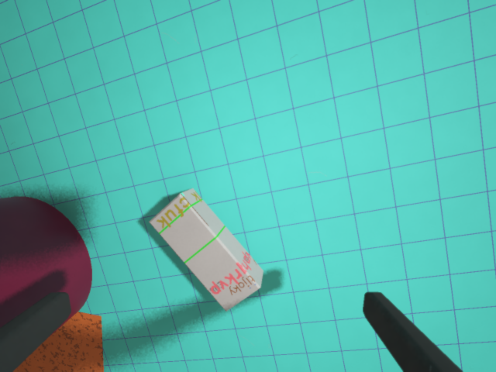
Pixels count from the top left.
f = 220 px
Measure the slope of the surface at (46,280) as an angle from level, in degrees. 87°
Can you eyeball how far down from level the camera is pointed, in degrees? 78°
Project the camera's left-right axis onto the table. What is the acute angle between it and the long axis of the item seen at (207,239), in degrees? 49°
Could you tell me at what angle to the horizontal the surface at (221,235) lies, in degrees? 89°
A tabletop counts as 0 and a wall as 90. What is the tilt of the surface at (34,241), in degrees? 87°
